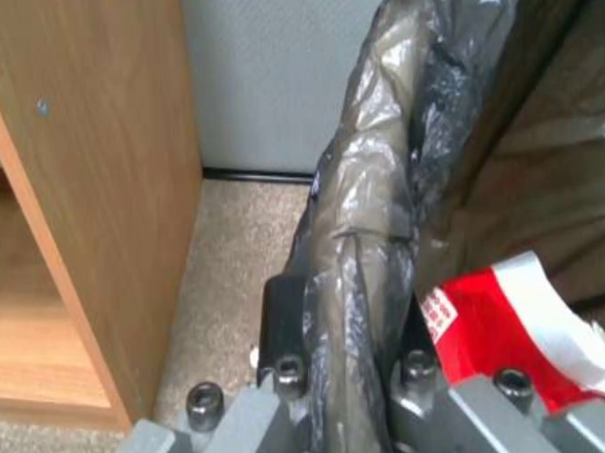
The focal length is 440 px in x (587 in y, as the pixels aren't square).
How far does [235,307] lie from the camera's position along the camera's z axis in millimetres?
533

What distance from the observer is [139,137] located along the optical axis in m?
0.41

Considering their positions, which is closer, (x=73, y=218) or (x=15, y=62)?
(x=15, y=62)

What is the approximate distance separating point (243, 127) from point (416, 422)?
0.54 m

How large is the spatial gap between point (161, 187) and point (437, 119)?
1.286 ft

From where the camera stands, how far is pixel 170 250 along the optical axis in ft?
1.66

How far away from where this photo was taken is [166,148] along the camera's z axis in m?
0.49

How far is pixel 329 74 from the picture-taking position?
558 mm

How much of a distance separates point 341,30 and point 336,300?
459 mm

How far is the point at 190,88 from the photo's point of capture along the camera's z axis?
56.7cm

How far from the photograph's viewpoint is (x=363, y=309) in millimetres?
108

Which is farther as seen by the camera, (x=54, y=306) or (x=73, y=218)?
(x=54, y=306)

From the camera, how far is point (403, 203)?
114 millimetres

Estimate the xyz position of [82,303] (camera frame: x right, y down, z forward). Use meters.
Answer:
(-0.160, 0.042, 0.311)

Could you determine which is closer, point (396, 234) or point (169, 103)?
point (396, 234)

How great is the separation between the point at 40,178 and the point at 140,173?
0.515ft

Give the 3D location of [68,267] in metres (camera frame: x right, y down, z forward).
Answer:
(-0.159, 0.021, 0.292)

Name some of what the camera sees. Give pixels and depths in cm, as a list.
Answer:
- bag liner (363, 218): 11.0 cm
